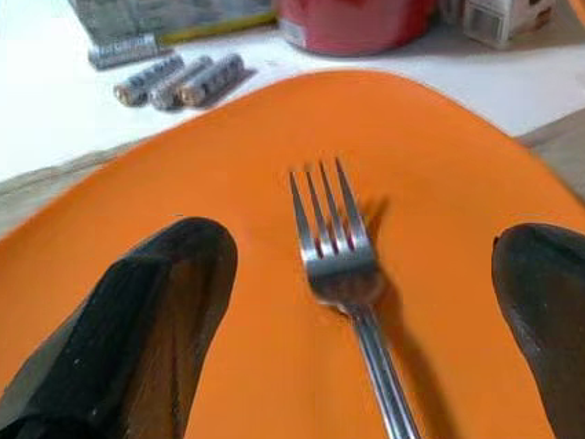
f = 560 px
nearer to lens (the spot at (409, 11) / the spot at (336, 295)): spot at (336, 295)
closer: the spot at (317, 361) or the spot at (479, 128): spot at (317, 361)
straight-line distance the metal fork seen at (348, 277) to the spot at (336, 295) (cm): 0.8
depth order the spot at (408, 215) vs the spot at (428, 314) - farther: spot at (408, 215)
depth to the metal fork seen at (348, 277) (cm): 18.6
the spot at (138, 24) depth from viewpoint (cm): 36.3
